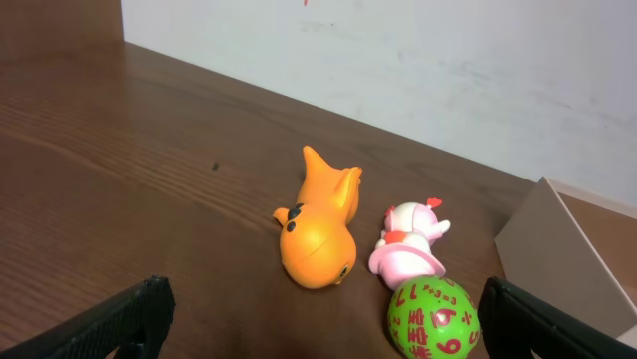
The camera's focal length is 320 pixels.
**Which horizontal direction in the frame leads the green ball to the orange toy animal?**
left

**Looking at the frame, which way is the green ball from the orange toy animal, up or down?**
down

